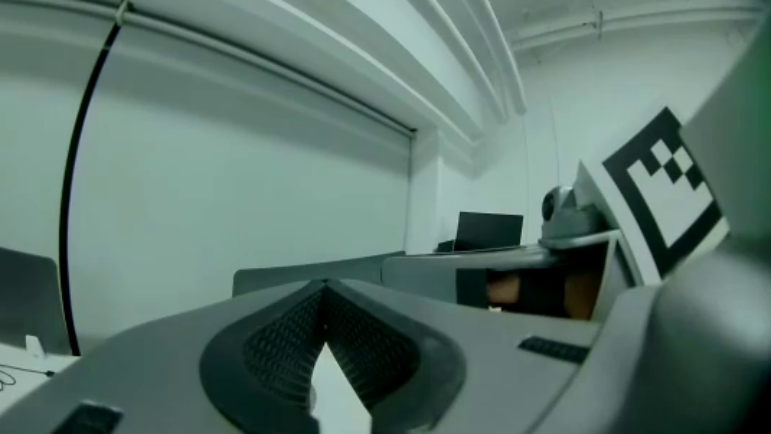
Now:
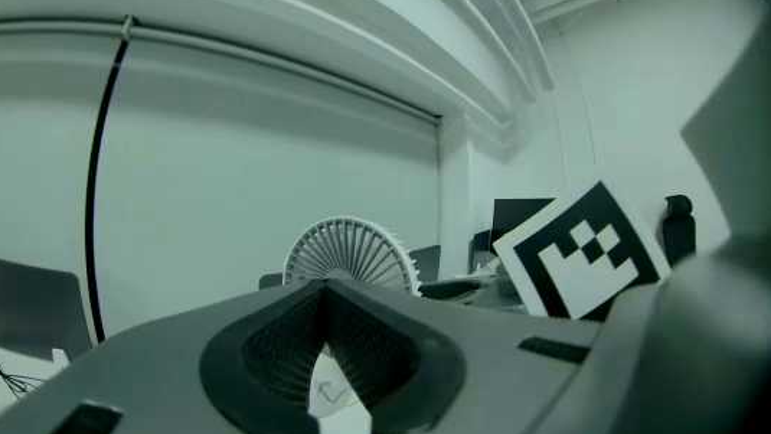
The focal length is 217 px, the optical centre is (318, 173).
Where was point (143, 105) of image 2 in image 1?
[130, 93]
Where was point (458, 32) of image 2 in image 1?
[441, 53]
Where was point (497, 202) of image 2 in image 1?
[462, 215]
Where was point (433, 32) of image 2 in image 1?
[416, 51]
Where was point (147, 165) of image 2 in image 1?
[129, 153]
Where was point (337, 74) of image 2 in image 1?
[322, 81]
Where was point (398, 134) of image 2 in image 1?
[374, 144]
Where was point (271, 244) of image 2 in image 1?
[245, 241]
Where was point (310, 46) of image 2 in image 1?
[299, 53]
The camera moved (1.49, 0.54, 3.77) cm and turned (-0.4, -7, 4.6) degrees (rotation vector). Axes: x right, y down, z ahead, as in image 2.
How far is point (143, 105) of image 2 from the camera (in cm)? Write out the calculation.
In image 1: (130, 93)
Lens distortion: too large to triangulate
Depth by eye ≈ 59.0 cm
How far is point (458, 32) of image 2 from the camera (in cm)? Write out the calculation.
In image 1: (441, 53)
Lens distortion: too large to triangulate
Depth by eye ≈ 116.1 cm
